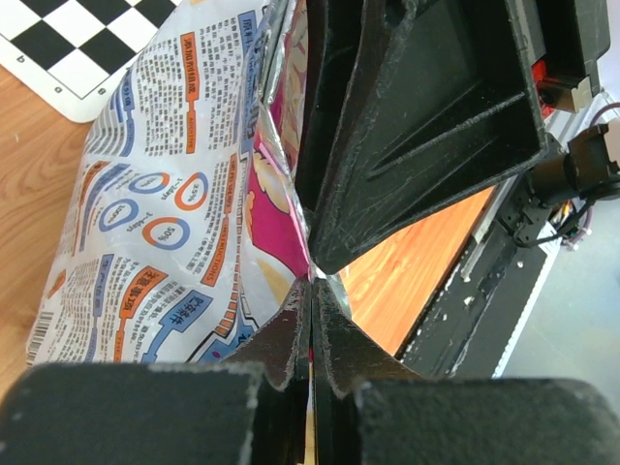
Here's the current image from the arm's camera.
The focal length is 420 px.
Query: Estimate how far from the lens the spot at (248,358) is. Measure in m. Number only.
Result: 0.079
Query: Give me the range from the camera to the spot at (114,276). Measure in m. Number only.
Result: 0.203
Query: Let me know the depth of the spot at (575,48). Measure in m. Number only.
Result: 0.115
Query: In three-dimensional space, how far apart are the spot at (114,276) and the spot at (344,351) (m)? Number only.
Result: 0.156
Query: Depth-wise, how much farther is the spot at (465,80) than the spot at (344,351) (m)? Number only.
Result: 0.040
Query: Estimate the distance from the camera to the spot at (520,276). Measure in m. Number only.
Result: 0.563
